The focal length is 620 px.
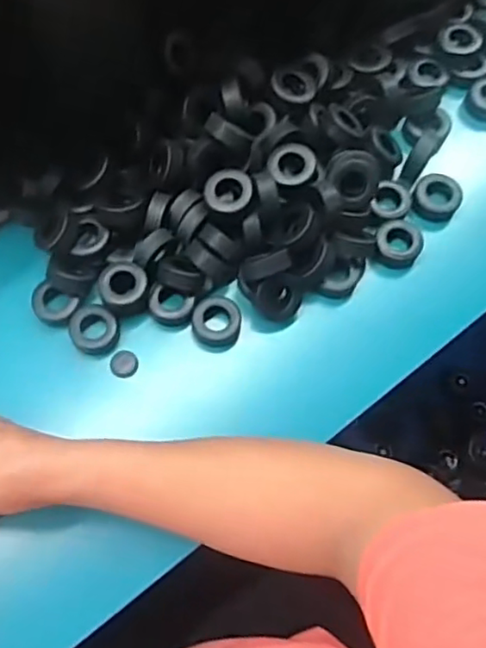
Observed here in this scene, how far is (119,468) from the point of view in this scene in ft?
1.289

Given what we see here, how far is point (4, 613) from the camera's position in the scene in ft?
1.376

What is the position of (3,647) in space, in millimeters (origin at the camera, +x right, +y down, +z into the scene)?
(-168, 226, 410)

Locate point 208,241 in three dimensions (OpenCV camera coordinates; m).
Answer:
(-0.028, -0.064, 0.481)

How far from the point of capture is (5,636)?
16.26 inches

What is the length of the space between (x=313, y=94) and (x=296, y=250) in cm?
13.6

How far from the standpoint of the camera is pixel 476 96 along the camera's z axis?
593mm

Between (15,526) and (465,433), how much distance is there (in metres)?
0.515

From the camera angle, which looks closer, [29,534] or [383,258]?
[29,534]

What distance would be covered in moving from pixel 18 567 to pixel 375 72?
509mm

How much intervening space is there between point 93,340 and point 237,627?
274 mm

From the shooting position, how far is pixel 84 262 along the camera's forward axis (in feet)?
1.585

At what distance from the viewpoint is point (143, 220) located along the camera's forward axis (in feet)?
1.585

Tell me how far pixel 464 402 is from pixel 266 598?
1.186 feet

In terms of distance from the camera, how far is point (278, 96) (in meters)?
0.516

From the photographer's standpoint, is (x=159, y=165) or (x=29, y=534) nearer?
(x=29, y=534)

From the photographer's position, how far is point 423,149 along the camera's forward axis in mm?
524

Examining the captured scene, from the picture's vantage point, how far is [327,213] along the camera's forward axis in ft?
1.576

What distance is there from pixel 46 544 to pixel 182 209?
274 millimetres

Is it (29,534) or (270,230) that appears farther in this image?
(270,230)

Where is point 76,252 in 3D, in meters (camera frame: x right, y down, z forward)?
(-0.132, -0.057, 0.476)
